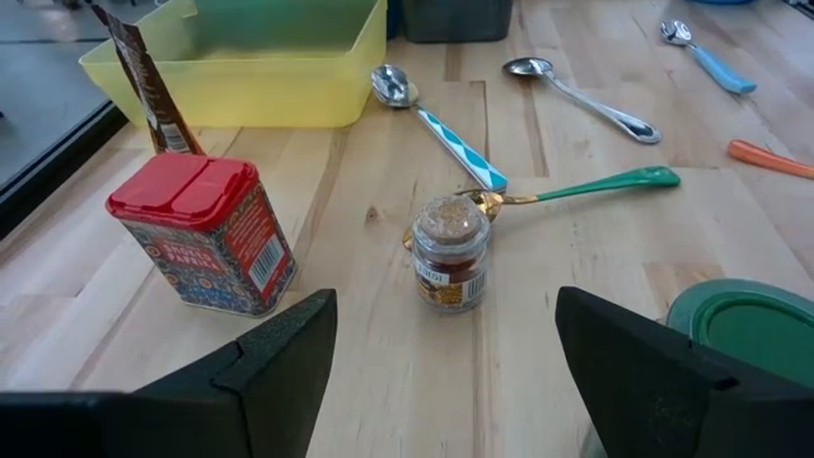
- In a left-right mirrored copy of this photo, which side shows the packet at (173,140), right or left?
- Right
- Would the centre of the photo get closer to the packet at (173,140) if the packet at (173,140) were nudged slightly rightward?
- Yes
